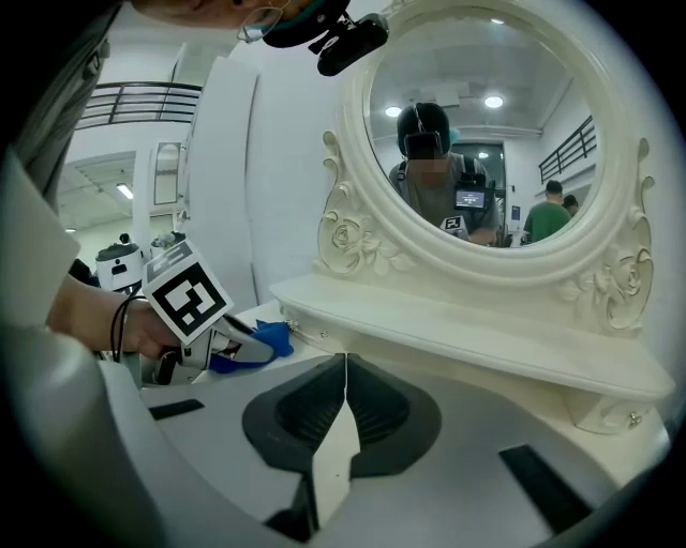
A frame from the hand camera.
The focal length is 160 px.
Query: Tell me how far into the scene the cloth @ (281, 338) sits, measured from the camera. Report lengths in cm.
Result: I'd say 24.4 centimetres.
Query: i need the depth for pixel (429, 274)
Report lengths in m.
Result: It's 0.245 metres away.
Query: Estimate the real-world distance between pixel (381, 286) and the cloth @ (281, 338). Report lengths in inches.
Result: It comes to 7.9 inches.
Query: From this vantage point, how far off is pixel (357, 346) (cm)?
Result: I'd estimate 25.7 centimetres.
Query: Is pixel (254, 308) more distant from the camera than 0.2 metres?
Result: Yes
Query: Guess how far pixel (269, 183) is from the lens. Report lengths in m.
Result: The depth is 0.519 metres.
